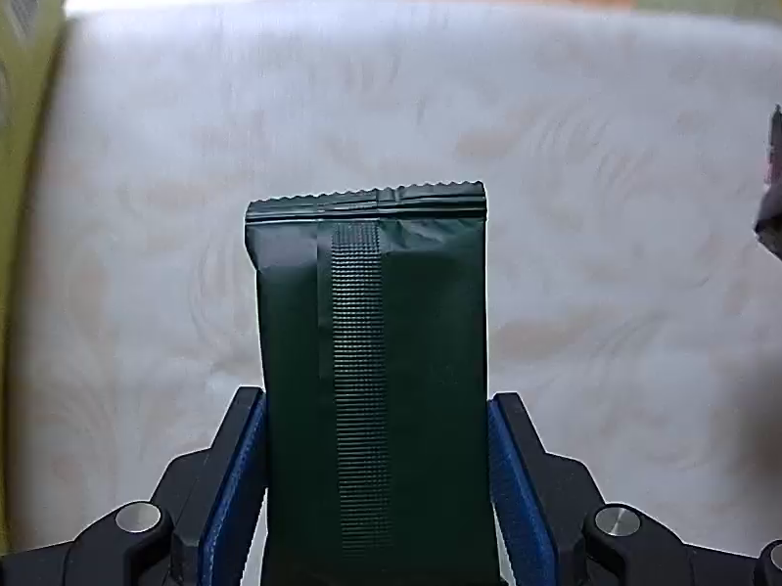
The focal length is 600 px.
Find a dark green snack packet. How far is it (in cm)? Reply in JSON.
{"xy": [376, 371], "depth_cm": 10.9}
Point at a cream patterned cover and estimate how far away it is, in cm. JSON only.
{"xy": [576, 204], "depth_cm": 17.7}
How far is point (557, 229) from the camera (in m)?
0.17
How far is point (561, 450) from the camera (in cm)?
15.4
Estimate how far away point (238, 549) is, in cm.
8.1
